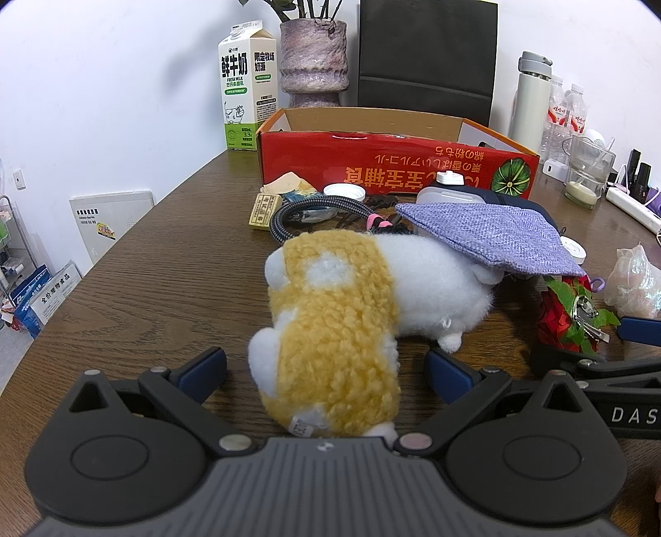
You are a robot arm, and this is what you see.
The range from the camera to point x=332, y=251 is 133 mm.
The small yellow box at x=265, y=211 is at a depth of 257 mm.
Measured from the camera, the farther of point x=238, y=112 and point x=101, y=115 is point x=101, y=115.
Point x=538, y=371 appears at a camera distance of 139 mm.
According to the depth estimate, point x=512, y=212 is 201 mm from the camera.
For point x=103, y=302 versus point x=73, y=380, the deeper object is point x=103, y=302.
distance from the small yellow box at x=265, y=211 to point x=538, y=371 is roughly 236 mm
